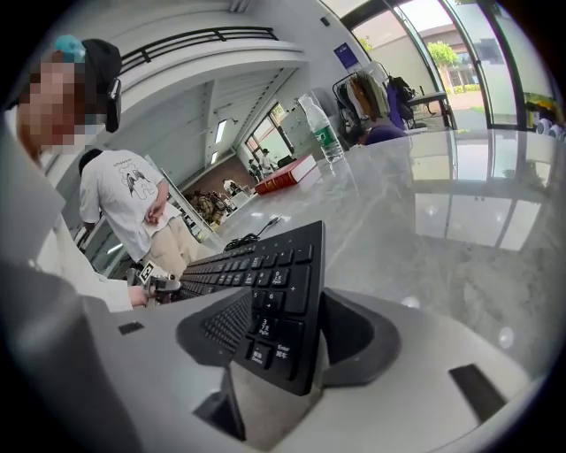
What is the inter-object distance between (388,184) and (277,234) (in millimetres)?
207

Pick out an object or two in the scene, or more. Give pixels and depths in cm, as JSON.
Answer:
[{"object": "bottle", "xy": [323, 133], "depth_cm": 36.9}, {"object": "red book", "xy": [287, 172], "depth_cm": 44.1}]

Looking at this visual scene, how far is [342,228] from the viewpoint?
16.2cm

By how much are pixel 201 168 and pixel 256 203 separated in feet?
17.701

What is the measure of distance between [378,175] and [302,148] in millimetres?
3425

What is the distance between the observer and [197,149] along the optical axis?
3497 millimetres

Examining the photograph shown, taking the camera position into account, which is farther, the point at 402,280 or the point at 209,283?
the point at 209,283

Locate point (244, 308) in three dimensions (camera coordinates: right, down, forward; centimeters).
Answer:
(-3.2, 6.6, 9.0)

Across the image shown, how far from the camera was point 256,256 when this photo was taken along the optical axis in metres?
0.140

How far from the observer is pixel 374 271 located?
0.320 ft

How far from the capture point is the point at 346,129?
2.116m

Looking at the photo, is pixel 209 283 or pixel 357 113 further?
pixel 357 113

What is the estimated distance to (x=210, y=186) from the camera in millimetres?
4542

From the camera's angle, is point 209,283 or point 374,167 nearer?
point 209,283

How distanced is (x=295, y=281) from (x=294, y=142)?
3776mm

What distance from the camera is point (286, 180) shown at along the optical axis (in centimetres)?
46.3

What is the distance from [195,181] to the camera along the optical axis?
4.428 meters

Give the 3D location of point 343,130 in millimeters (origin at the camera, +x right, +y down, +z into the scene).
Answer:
(1132, -1814, 2193)
